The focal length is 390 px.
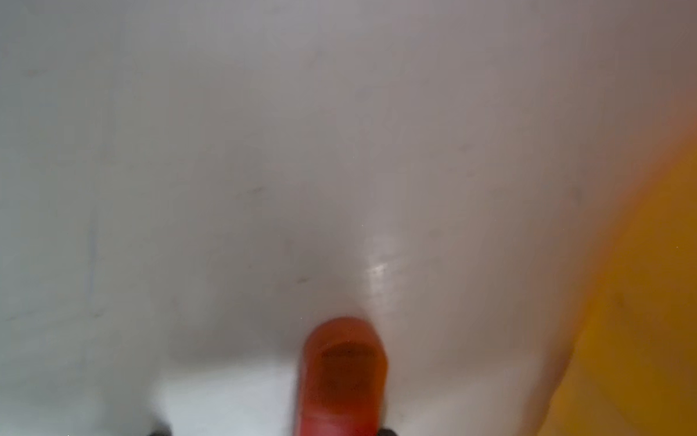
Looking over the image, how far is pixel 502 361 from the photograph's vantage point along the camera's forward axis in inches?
3.77

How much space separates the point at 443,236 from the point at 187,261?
0.159 ft

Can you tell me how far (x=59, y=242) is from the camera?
61 mm

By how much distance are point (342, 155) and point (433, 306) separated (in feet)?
0.122

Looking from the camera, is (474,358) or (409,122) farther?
(474,358)

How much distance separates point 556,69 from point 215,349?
7.6 cm

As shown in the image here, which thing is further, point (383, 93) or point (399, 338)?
point (399, 338)

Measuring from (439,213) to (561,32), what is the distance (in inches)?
1.21

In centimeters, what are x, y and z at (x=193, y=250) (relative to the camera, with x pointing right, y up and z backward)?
(-2.9, -0.6, -6.8)

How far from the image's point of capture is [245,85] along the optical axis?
58 mm

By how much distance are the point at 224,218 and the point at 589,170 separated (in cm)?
6.5

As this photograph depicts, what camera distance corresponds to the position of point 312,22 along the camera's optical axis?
56mm

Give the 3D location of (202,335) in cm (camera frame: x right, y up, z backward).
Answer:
(-3.0, -2.3, -7.6)

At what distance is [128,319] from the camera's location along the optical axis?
0.071 m

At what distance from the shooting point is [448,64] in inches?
2.51

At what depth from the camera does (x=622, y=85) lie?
0.072 meters

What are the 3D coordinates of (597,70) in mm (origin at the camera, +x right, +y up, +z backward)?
(38, 21, -70)

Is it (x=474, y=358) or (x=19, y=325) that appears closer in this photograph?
(x=19, y=325)

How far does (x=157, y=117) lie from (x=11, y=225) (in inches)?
1.27

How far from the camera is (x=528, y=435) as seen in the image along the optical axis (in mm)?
109

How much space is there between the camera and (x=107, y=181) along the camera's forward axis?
5.9cm
